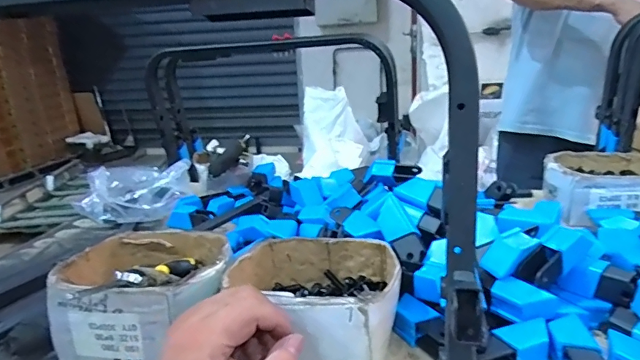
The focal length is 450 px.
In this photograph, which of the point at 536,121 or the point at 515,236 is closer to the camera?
the point at 515,236

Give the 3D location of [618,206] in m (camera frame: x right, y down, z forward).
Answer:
(0.447, 0.039, 0.657)

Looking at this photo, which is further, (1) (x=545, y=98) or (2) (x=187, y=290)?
(1) (x=545, y=98)

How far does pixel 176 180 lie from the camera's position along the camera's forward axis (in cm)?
78.7

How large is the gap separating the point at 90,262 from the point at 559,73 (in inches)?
45.75

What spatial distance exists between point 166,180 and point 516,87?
0.991 m

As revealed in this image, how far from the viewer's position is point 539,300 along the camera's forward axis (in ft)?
1.322

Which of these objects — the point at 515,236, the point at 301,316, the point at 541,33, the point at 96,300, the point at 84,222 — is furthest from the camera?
the point at 541,33

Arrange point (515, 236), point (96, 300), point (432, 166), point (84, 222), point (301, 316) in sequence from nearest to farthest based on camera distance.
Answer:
point (301, 316) < point (96, 300) < point (515, 236) < point (84, 222) < point (432, 166)

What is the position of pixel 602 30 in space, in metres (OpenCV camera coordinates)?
(0.693, -0.365, 1.081)

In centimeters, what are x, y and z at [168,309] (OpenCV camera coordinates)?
(-13.4, 11.5, 40.2)

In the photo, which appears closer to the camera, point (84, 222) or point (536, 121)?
point (84, 222)

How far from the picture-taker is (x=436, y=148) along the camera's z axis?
250.2cm

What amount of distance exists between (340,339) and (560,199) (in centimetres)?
50.6

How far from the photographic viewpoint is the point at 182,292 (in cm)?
40.7

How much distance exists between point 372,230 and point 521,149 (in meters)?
0.917

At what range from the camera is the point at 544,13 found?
1.158 m

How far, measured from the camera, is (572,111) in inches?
45.79

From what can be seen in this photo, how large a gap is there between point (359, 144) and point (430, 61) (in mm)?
788

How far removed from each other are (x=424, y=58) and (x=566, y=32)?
165.0 cm

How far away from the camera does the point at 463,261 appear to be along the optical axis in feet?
0.841

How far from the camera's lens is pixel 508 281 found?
16.67 inches

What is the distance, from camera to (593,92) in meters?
1.125
